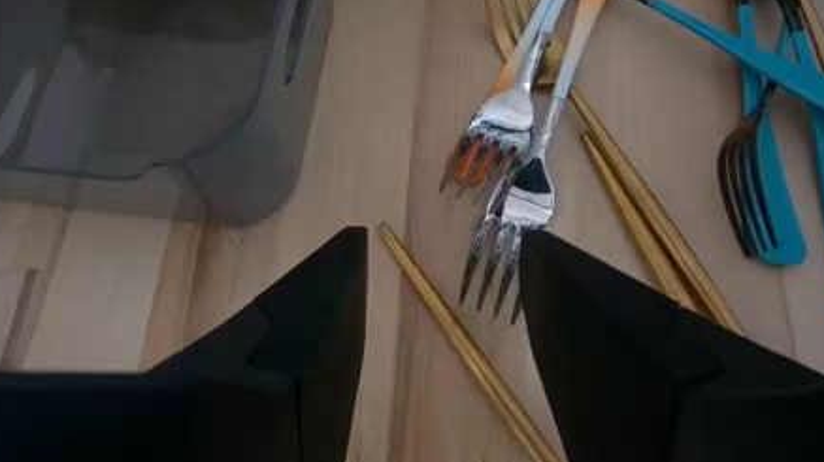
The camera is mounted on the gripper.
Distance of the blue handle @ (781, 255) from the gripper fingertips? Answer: Around 6.6 inches
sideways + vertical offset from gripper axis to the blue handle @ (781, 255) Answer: 5.0 inches to the right and 2.1 inches down
